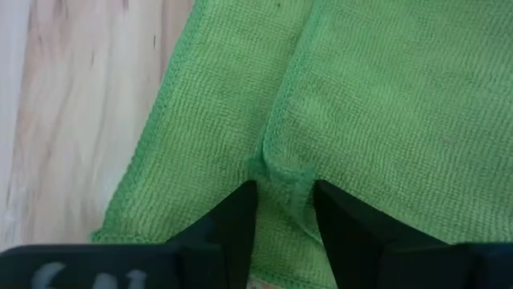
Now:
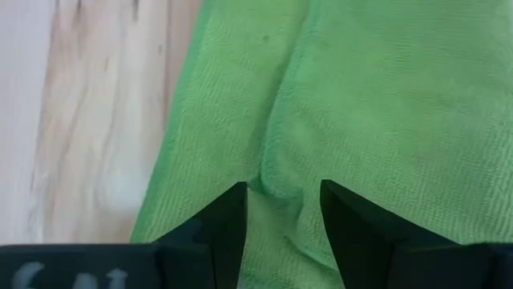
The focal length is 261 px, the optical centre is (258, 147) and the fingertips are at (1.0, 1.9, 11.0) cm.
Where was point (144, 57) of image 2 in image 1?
[137, 47]
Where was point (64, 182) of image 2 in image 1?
[46, 194]
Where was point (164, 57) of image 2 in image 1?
[159, 46]
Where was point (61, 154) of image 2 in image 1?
[42, 161]
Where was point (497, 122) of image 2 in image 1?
out of view
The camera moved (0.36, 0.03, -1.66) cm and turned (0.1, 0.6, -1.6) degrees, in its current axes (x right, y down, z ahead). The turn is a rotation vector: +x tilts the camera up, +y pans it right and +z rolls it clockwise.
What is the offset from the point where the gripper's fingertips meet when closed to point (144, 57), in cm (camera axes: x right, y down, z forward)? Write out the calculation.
In image 1: (137, 47)
Lens distortion: small
With the camera's turn undone = (137, 47) rotated by (-0.1, -0.6, 1.6) degrees = (137, 44)
Disparity in y = 44 - 57 = -13 px
Pixels from centre = 44 - 147 = -103 px
Depth = (focal length * move down - pixels from centre * move ahead) / disparity = (261 * 0.03 - (-103) * (-1.66)) / (-13) = (7.83 - 170.98) / (-13) = -163.15 / (-13) = 12.6 cm
Right of the camera = (x - centre x) * depth / focal length = (144 - 258) * 12.6 / 261 = -5.5 cm
Down from the camera = (y - centre y) * depth / focal length = (57 - 147) * 12.6 / 261 = -4.3 cm
From the fingertips = (right, down, depth) - fingertips = (-5.5, -4.3, 12.6) - (1.0, 1.9, 11.0) = (-6.5, -6.2, 1.6) cm
Between the fingers? no
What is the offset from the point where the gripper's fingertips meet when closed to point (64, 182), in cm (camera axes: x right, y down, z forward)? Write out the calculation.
In image 1: (46, 194)
Lens distortion: small
With the camera's turn undone = (46, 194) rotated by (-0.1, -0.6, 1.6) degrees = (40, 189)
Disparity in x = 40 - 64 = -24 px
Pixels from centre = 40 - 258 = -218 px
Depth = (focal length * move right - pixels from centre * move ahead) / disparity = (261 * 0.36 - (-218) * (-1.66)) / (-24) = (93.96 - 361.88) / (-24) = -267.92 / (-24) = 11.2 cm
Right of the camera ≈ -8.5 cm
Down from the camera ≈ 1.5 cm
From the fingertips = (right, down, depth) - fingertips = (-8.5, 1.5, 11.2) - (1.0, 1.9, 11.0) = (-9.5, -0.4, 0.2) cm
Between the fingers? no
